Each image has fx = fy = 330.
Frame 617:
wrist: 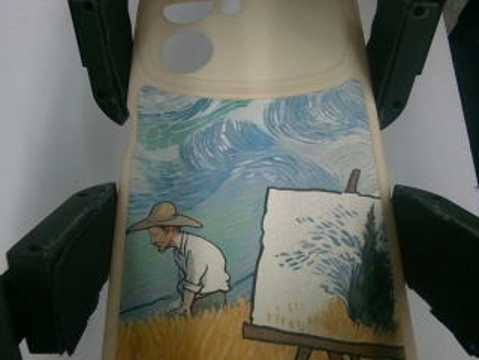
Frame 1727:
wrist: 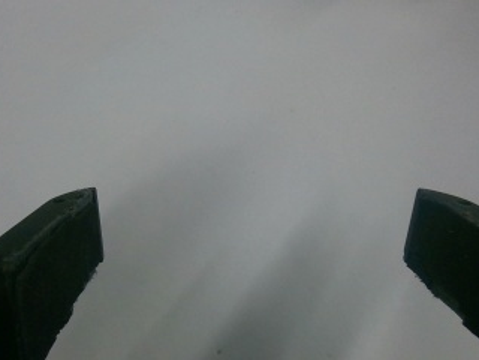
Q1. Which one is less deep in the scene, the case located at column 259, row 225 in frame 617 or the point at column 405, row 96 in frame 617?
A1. It looks like the case located at column 259, row 225 in frame 617 is nearer.

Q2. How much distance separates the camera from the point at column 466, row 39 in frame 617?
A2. Maybe 459 millimetres.

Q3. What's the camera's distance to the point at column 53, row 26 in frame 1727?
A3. Estimated at 226 millimetres.

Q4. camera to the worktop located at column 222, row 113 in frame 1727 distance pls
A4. Looks like 196 millimetres.

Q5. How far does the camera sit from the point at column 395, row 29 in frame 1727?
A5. 257 millimetres or so.

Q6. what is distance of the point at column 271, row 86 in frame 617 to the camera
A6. About 94 millimetres.

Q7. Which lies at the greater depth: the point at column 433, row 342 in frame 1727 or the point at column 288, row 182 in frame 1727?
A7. The point at column 288, row 182 in frame 1727 lies farther out.

